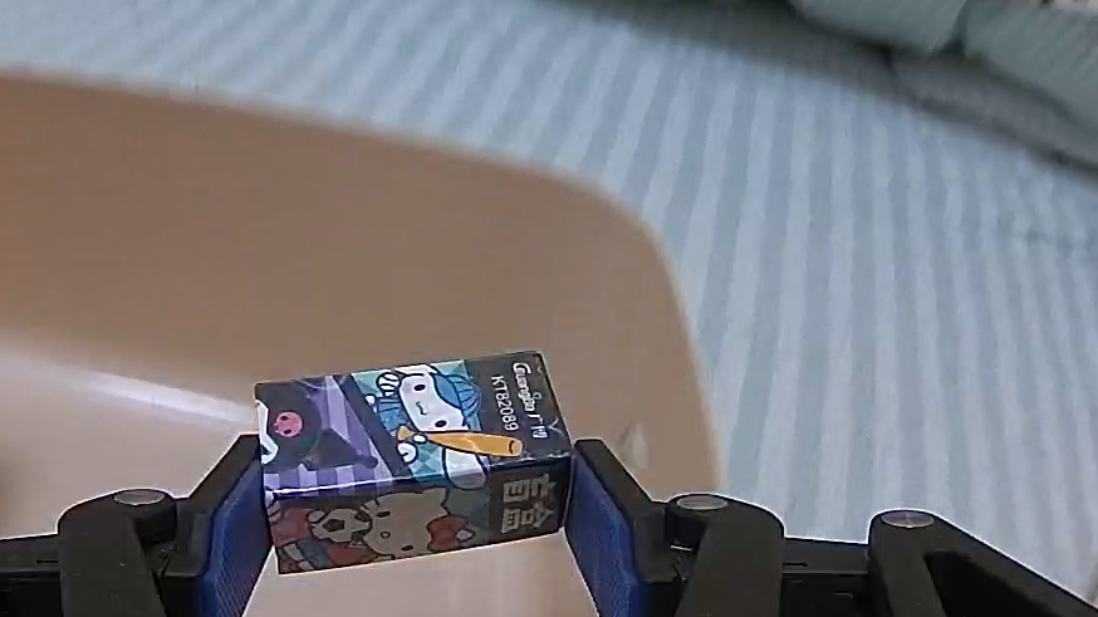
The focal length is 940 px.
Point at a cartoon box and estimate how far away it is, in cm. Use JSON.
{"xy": [420, 470], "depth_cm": 12.2}
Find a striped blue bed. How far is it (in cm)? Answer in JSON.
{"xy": [872, 181], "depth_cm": 49.7}
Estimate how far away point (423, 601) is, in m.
0.280
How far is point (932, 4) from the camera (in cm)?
55.8
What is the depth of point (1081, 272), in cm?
47.0
